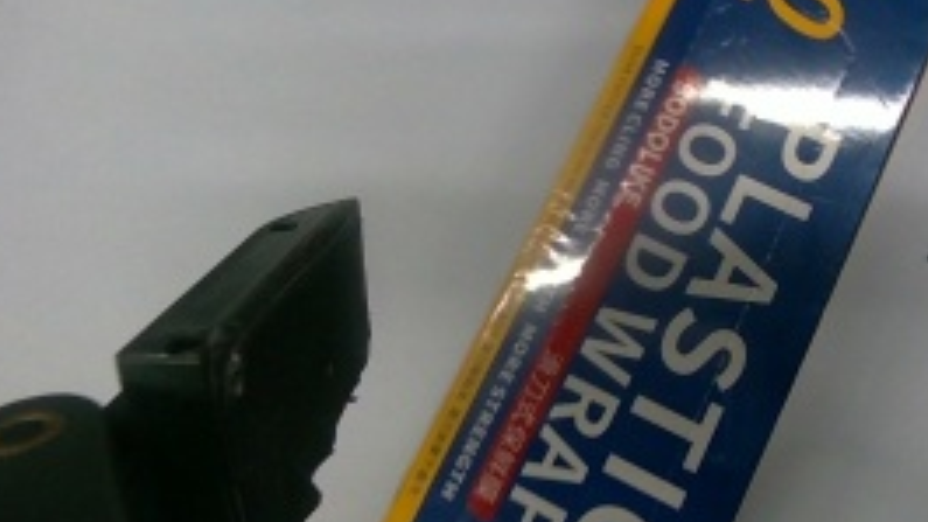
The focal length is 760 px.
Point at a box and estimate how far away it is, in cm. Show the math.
Position in the image: (569, 499)
Edges: (572, 157), (832, 287)
Size in pixels = √((832 - 572)² + (287 - 157)²) = 291 px
Physical size ≈ 5.1 cm
Depth = focal length · physical size / size in pixels = 760 · 5.1 / 291 = 13.3 cm
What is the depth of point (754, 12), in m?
0.142
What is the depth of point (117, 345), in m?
0.195
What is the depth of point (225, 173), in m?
0.204
